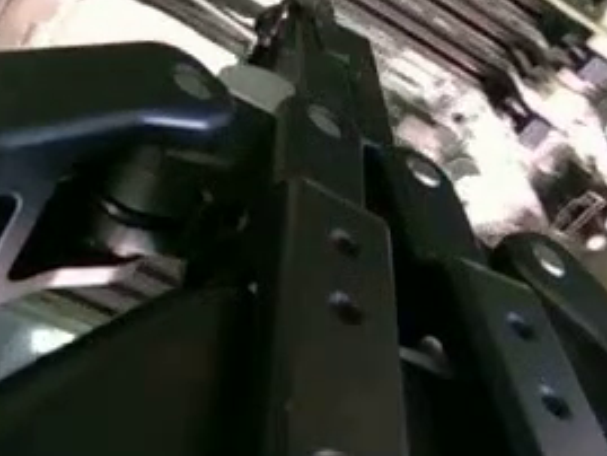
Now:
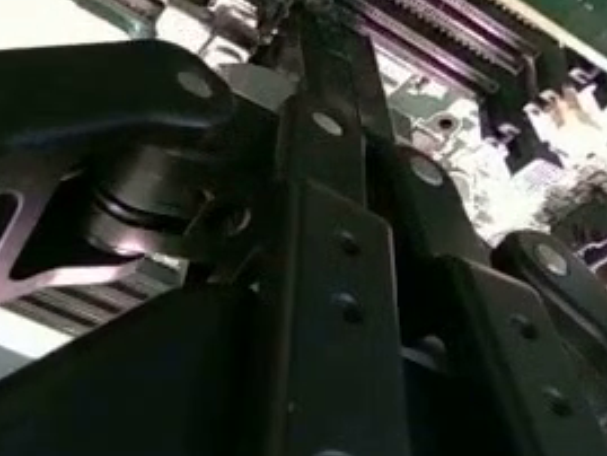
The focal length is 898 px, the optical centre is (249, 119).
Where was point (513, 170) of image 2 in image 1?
[518, 132]
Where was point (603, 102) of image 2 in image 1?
[577, 70]
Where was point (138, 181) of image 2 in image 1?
moved
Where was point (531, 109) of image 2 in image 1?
[526, 85]
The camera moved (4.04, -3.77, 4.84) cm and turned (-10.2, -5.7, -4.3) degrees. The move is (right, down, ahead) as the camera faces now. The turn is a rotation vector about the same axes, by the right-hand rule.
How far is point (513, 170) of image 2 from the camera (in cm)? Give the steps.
In image 1: (518, 132)
Lens distortion: small
With the camera's turn undone = (518, 132) rotated by (10.2, 5.7, 4.3) degrees = (627, -7)
Disparity in y = -7 - 170 = -177 px
Pixels from centre = -7 - 119 = -126 px
Depth = (focal length × move down - pixels from centre × move ahead) / disparity = (898 × (-3.77) - (-126) × 4.84) / (-177) = (-3385.46 - (-609.84)) / (-177) = -2775.62 / (-177) = 15.7 cm
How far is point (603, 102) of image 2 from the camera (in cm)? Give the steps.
In image 1: (577, 70)
Lens distortion: small
With the camera's turn undone = (577, 70) rotated by (10.2, 5.7, 4.3) degrees = (701, -69)
Disparity in y = -69 - 102 = -171 px
Pixels from centre = -69 - 119 = -188 px
Depth = (focal length × move down - pixels from centre × move ahead) / disparity = (898 × (-3.77) - (-188) × 4.84) / (-171) = (-3385.46 - (-909.92)) / (-171) = -2475.54 / (-171) = 14.5 cm
